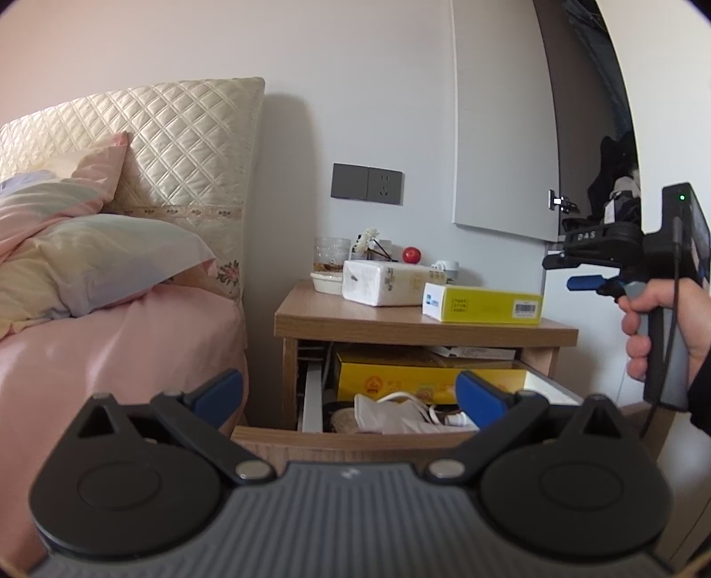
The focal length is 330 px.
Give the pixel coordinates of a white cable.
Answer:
[440,416]

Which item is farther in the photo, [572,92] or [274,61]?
[572,92]

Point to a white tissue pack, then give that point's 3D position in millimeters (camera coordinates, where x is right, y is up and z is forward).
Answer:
(382, 282), at (39, 17, 431)

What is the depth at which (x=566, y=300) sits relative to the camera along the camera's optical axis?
770 millimetres

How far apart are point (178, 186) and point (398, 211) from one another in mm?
521

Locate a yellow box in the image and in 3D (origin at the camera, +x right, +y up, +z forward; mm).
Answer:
(400, 378), at (57, -99, 384)

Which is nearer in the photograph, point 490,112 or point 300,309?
point 300,309

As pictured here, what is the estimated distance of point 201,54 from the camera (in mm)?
662

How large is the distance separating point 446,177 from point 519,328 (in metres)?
0.559

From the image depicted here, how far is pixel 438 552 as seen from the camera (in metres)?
0.038

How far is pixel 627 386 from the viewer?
20.45 inches

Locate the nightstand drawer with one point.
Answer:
(355, 438)

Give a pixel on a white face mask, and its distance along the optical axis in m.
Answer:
(391,416), 0.321 m

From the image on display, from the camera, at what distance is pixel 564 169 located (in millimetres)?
810

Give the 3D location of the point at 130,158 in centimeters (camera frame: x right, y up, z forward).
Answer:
(-49.3, 30.4, 55.9)

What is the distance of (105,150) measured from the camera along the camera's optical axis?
50.7 centimetres

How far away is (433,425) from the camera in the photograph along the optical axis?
0.345m

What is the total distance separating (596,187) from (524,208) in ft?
1.057

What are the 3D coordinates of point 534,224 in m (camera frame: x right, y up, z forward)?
(0.521, 0.204, 0.823)

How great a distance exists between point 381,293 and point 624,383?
2.021 ft

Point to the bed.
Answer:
[111,347]

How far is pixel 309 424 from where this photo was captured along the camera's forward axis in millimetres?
266

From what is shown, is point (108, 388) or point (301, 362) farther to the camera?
point (301, 362)
